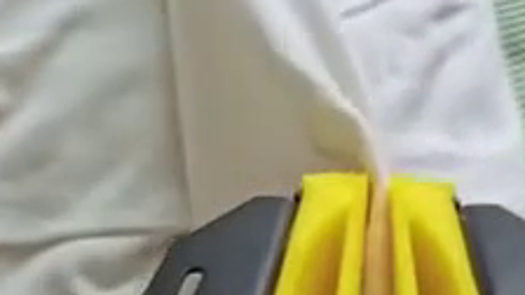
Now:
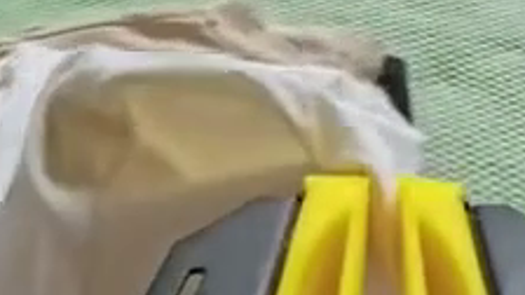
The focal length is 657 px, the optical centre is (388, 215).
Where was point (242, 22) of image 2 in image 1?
out of view
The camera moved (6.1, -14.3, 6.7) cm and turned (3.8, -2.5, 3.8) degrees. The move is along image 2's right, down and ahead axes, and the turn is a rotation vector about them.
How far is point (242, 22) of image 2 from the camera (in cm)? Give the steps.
Match in image 1: out of view, so can't triangulate
Depth ~ 39.5 cm
